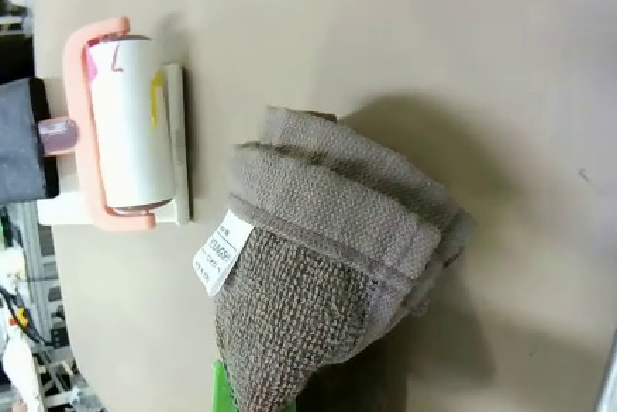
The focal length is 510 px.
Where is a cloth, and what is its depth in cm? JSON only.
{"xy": [357, 233], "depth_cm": 11.7}
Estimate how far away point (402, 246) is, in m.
0.116
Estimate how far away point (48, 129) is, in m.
0.330
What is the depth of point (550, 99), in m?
0.134
